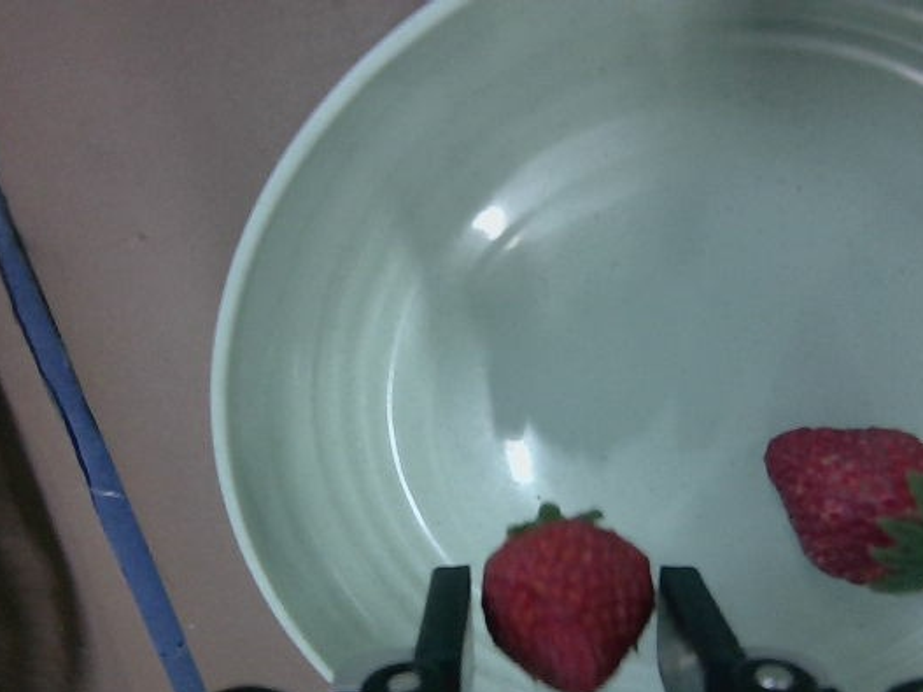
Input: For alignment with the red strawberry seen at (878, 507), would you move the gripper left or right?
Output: right
